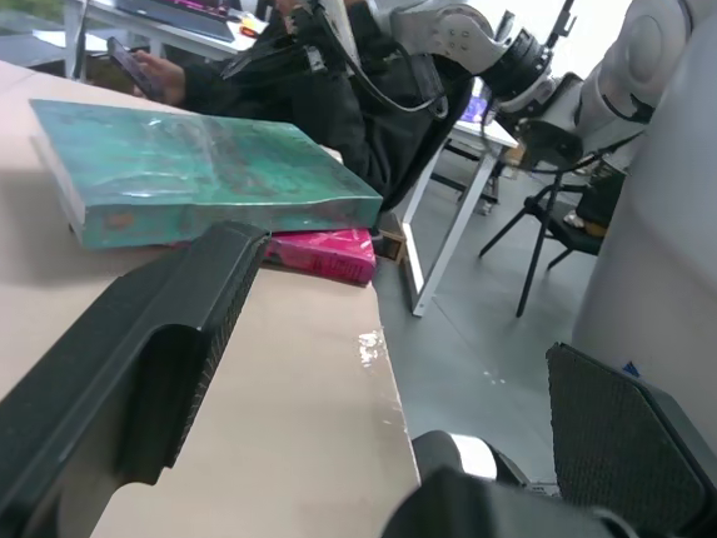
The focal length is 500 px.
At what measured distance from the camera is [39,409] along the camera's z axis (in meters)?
0.05

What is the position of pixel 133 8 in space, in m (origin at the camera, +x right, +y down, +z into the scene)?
(-0.569, -0.661, 1.257)

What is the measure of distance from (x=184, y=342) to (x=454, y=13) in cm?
41.4

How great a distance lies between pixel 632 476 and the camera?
74 millimetres

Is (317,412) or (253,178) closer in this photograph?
(317,412)

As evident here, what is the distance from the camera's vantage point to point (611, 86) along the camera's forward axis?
1.254 feet

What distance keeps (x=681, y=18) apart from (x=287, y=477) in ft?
1.22

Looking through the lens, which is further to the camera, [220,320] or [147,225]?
[147,225]

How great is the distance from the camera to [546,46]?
1.399 feet

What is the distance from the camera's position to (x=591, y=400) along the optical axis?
3.47 inches

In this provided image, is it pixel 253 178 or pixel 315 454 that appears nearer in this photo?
pixel 315 454

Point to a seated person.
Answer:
(310,80)

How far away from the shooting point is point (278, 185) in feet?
1.27

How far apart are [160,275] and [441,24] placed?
408mm

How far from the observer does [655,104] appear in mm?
354

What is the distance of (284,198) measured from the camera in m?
0.37

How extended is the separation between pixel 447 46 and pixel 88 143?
295 mm

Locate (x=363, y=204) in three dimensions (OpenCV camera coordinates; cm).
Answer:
(0.4, -5.4, 41.6)
